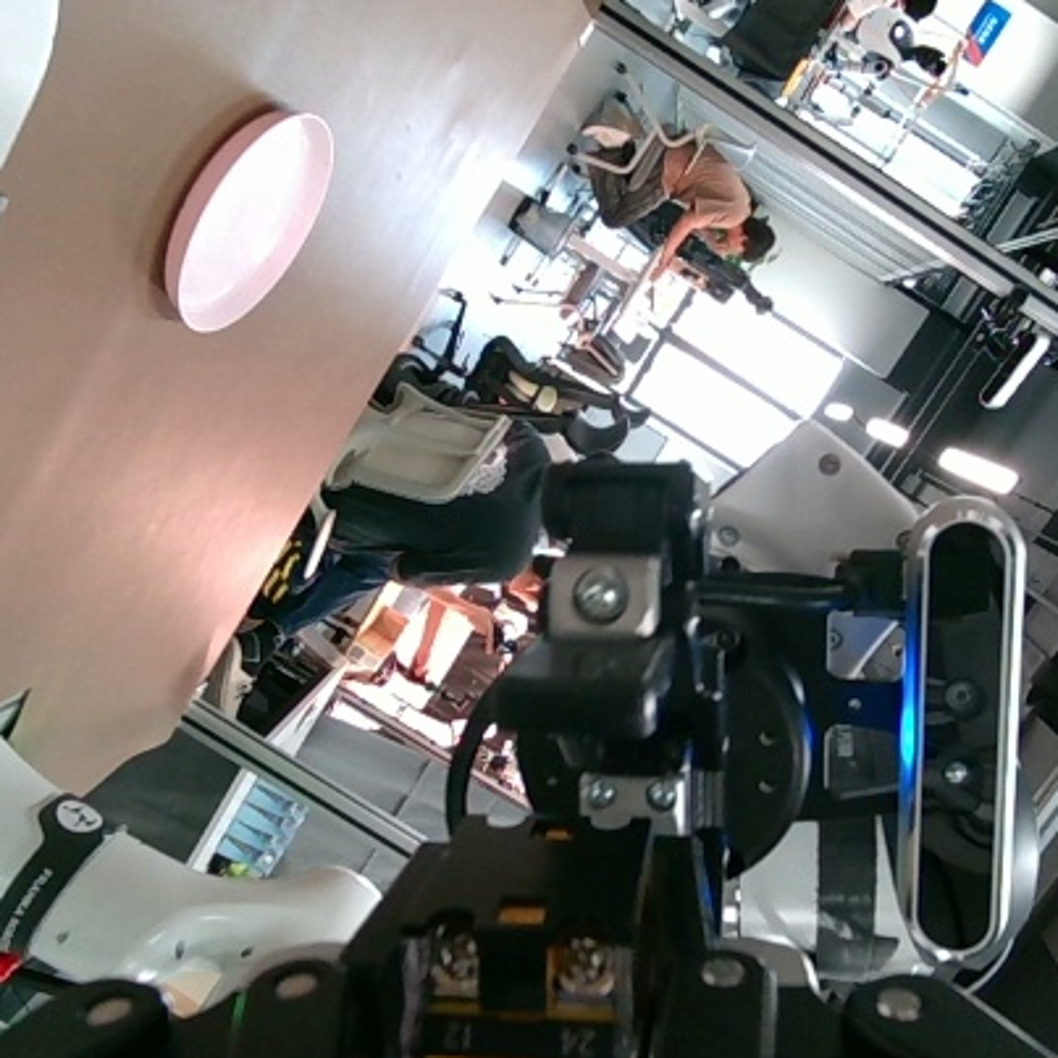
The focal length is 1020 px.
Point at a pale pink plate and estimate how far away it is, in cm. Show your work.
Pixel: (255, 198)
Edges: (192, 326), (298, 115)
Apparent size = √((298 - 192)² + (326 - 115)²) = 236 px
Physical size ≈ 17.8 cm
Depth = focal length × physical size / apparent size = 1020 × 17.8 / 236 = 76.9 cm
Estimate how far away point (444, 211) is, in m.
1.273
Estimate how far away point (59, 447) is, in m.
0.721
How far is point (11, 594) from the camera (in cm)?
78.7
